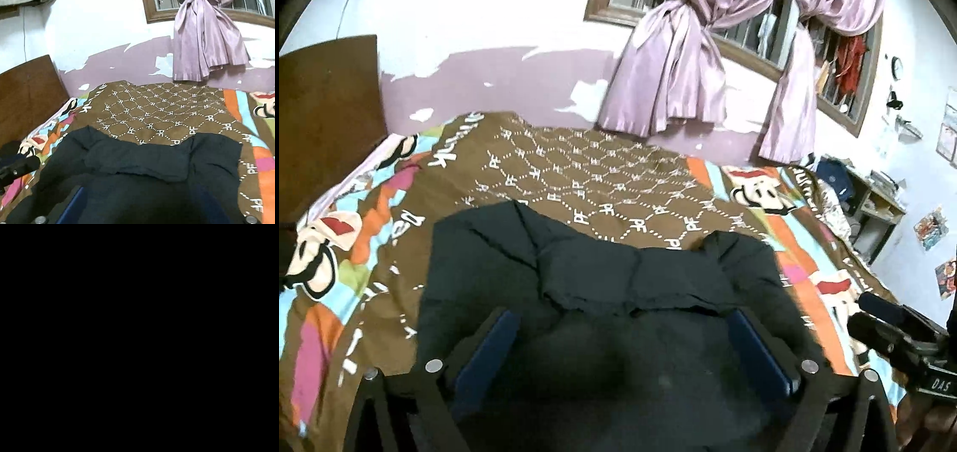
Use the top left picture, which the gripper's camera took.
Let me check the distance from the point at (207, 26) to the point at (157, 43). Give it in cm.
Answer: 33.6
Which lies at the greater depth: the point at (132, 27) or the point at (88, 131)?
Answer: point at (132, 27)
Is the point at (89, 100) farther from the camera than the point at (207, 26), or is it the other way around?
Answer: point at (89, 100)
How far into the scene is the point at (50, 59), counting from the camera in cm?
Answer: 107.3
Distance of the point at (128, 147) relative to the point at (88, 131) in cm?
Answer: 14.7
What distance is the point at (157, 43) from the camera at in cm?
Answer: 90.6
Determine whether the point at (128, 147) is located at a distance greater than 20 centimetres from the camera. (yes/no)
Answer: yes
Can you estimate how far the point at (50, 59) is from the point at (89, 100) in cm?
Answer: 63.1
